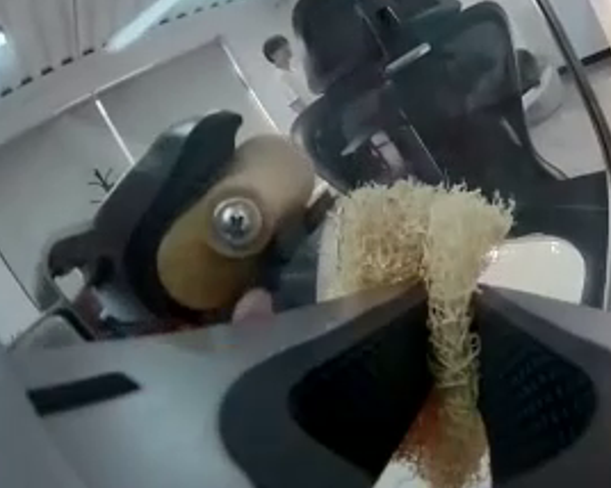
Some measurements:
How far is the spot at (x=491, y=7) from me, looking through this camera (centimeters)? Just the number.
49.5
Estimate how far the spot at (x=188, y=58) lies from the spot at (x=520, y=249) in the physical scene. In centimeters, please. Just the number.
427.5
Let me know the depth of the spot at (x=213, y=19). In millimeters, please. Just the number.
3792
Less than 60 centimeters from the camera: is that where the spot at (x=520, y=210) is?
yes
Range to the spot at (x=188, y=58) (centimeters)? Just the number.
373.9
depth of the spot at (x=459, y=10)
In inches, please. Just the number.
19.6
